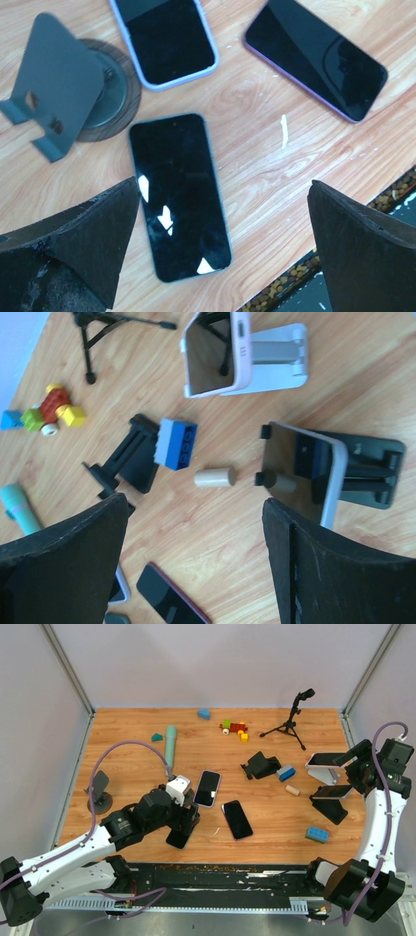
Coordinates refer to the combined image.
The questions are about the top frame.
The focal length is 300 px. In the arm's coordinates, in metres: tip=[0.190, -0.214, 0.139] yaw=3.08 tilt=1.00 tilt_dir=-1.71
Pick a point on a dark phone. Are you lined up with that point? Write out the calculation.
Dark phone: at (180, 195)
Going straight down, the gripper lands at: (207, 184)
Gap right in the image ≈ -0.023 m
Gap up in the image ≈ -0.010 m
Image right, in the arm's axes = (cos(yaw), sin(yaw)) = (cos(3.08), sin(3.08)) = (-0.998, 0.062)
Image up, in the arm's axes = (-sin(yaw), cos(yaw)) = (-0.062, -0.998)
Move = gap right × image right + gap up × image up = -0.023 × (-0.998, 0.062) + (-0.010) × (-0.062, -0.998) = (0.024, 0.009) m
Goal = tip + move = (0.190, -0.214) + (0.024, 0.009) = (0.214, -0.205) m
Distance to move = √(0.024² + 0.009²) = 0.026 m
Lined up (within 0.02 m)? 0.026 ≥ 0.02, so no
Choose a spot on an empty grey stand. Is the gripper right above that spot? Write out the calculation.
Empty grey stand: at (60, 86)
Going straight down, the gripper lands at: (207, 184)
Gap right in the image ≈ -0.114 m
Gap up in the image ≈ 0.070 m
Image right, in the arm's axes = (cos(yaw), sin(yaw)) = (cos(3.08), sin(3.08)) = (-0.998, 0.062)
Image up, in the arm's axes = (-sin(yaw), cos(yaw)) = (-0.062, -0.998)
Move = gap right × image right + gap up × image up = -0.114 × (-0.998, 0.062) + 0.070 × (-0.062, -0.998) = (0.109, -0.077) m
Goal = tip + move = (0.190, -0.214) + (0.109, -0.077) = (0.299, -0.291) m
Distance to move = √(0.109² + (-0.077)²) = 0.133 m
Lined up (within 0.02 m)? 0.133 ≥ 0.02, so no
